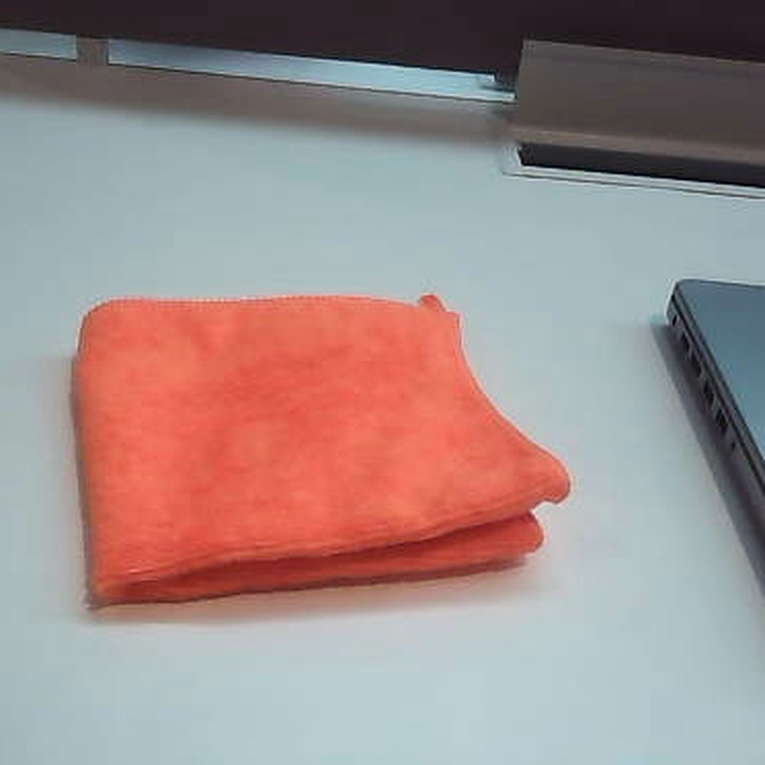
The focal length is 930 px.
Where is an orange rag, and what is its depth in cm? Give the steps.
Pixel: (277, 441)
Opposite edges: (81, 455), (506, 420)
Apparent span = √((506 − 81)² + (455 − 420)²) = 426 px
Actual span ≈ 14.8 cm
Distance = focal length × actual span / apparent span = 930 × 14.8 / 426 = 32.3 cm
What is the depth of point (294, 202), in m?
0.54
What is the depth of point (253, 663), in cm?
26.6
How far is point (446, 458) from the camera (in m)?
0.31
